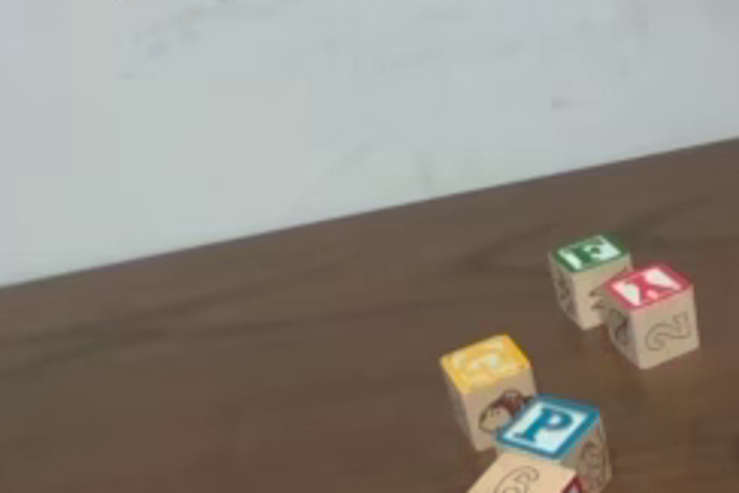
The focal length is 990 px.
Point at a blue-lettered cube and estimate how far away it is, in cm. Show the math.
Pixel: (552, 434)
Edge pixels: (522, 414), (610, 467)
Size in the image = √((610 − 522)² + (467 − 414)²) = 103 px
Real size ≈ 3.7 cm
Depth = focal length × real size / size in the image = 990 × 3.7 / 103 = 35.6 cm
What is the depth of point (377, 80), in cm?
58.6
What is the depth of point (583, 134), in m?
0.607
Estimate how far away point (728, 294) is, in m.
0.458
